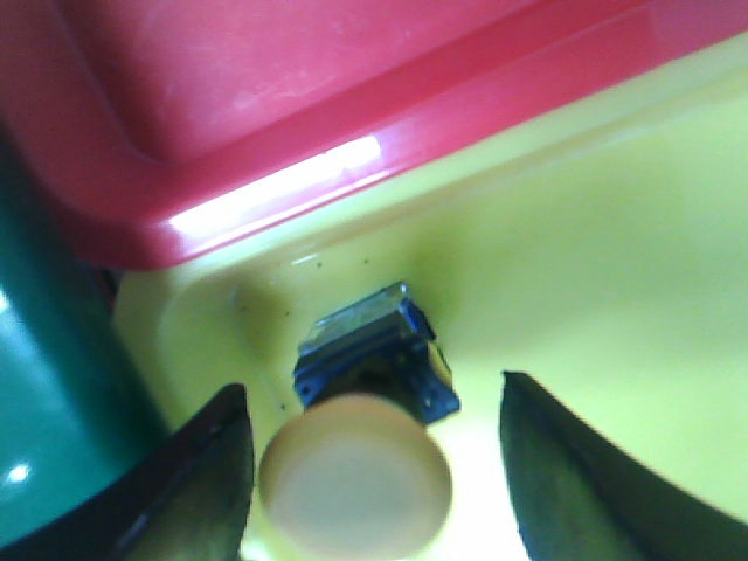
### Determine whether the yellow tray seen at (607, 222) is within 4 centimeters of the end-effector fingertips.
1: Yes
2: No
2

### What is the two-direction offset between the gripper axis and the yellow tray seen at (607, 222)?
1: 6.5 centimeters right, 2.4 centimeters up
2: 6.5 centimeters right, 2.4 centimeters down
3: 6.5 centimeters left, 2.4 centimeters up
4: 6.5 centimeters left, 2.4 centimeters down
1

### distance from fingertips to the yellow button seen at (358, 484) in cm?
1.3 centimeters

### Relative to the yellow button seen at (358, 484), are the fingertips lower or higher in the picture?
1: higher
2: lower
1

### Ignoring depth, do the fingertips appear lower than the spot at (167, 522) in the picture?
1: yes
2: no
2

